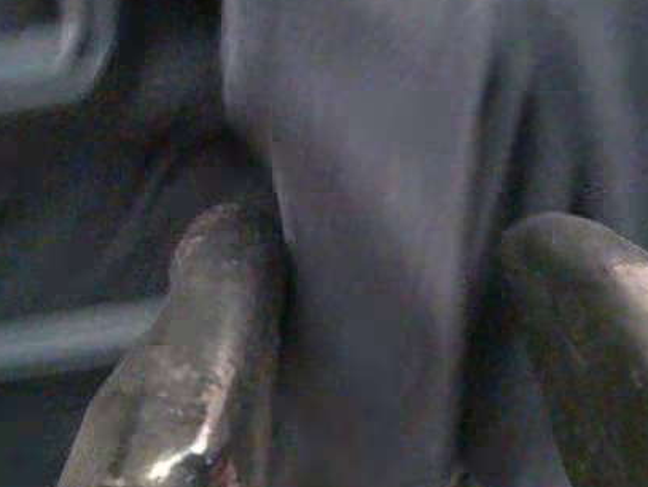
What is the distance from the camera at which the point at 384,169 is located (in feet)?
0.292

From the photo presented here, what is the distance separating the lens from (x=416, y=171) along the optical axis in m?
0.090

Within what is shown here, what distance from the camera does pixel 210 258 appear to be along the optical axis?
73mm

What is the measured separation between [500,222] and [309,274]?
0.098 ft

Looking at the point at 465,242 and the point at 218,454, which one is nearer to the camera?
the point at 218,454

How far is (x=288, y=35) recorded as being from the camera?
8.9 cm

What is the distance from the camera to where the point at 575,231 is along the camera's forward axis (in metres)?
0.083

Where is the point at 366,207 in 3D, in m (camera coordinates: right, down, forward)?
(0.006, -0.005, 0.088)

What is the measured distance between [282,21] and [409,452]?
6.5 centimetres

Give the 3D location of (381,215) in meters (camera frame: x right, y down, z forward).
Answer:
(0.008, -0.004, 0.088)

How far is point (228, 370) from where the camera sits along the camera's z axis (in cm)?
6.1

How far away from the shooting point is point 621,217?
0.107 m

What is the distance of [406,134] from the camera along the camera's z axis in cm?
9.0

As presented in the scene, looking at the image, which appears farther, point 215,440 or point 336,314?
point 336,314

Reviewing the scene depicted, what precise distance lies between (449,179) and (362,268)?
18 mm

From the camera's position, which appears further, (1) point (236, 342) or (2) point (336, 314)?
(2) point (336, 314)

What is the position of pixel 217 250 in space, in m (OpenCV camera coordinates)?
(-0.012, 0.001, 0.075)

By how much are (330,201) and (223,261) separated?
2.1 centimetres

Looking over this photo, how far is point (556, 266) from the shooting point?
7.9 cm
